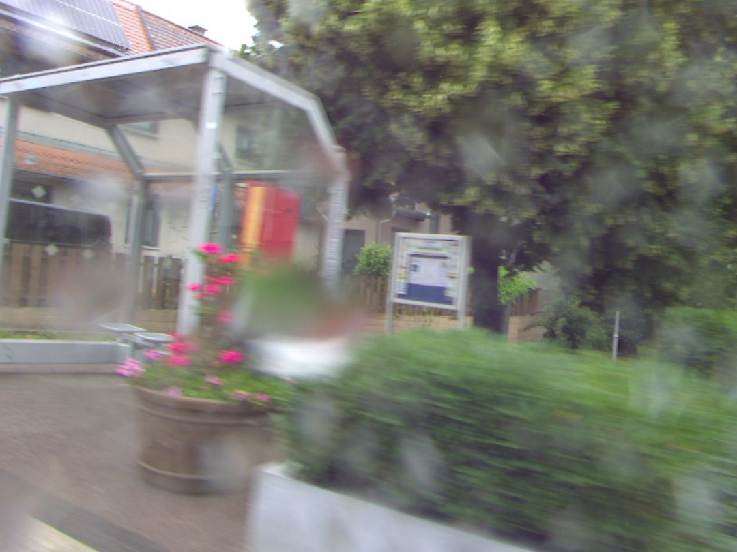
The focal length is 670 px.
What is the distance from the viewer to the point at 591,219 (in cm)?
738

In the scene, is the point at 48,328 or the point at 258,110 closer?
the point at 258,110

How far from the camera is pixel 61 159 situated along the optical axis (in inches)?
600

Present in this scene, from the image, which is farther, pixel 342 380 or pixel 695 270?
pixel 695 270

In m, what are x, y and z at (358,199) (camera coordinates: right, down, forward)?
(-0.13, -1.20, 11.05)

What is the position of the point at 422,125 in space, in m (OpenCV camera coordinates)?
(0.51, -1.35, 6.28)

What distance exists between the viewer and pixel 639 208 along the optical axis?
25.6 ft

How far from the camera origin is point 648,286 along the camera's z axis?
852 centimetres

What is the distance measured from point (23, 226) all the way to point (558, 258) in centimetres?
583

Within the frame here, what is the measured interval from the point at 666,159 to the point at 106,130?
5736 millimetres

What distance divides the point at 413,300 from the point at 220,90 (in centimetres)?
371

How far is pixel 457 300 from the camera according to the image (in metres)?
7.31

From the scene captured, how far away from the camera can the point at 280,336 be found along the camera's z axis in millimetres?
4158

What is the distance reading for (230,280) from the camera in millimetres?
3871

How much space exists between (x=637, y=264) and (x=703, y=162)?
81.4 inches

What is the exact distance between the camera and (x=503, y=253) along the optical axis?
41.0 ft

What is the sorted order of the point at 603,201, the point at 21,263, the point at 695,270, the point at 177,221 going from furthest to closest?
the point at 177,221, the point at 21,263, the point at 695,270, the point at 603,201

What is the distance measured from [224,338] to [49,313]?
26.8 ft

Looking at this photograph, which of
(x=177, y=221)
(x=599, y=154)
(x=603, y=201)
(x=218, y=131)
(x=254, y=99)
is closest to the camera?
(x=218, y=131)

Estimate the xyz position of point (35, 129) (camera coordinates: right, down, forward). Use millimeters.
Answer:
(-6980, -2985, 15151)

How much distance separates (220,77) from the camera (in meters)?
4.70

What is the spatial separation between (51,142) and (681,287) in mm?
13278
